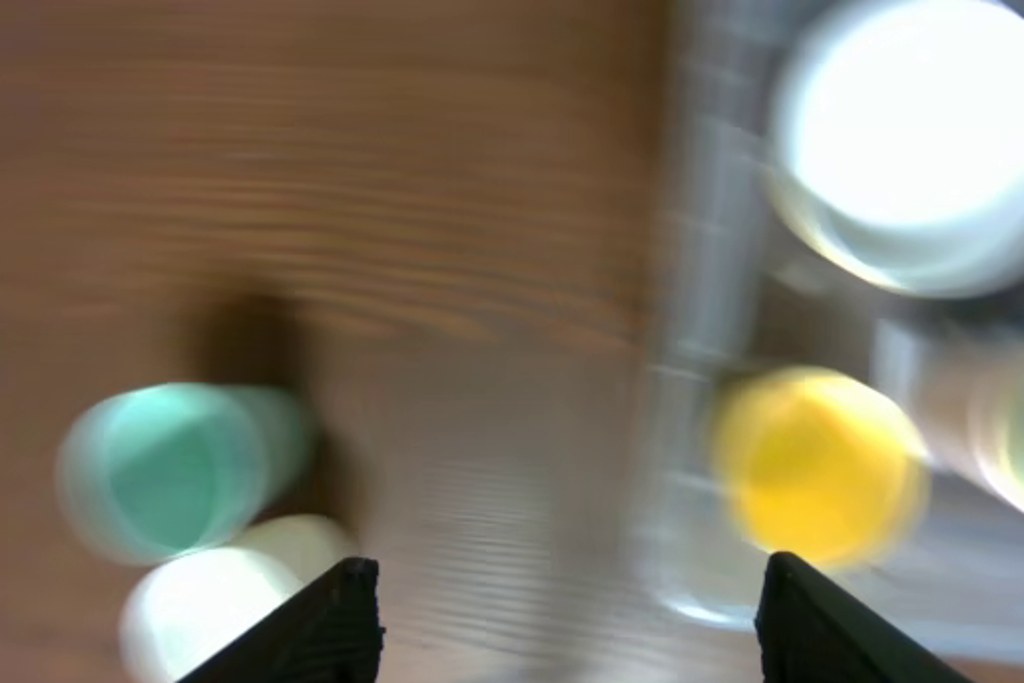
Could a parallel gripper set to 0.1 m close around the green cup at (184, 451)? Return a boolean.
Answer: true
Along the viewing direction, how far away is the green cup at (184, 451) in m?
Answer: 0.31 m
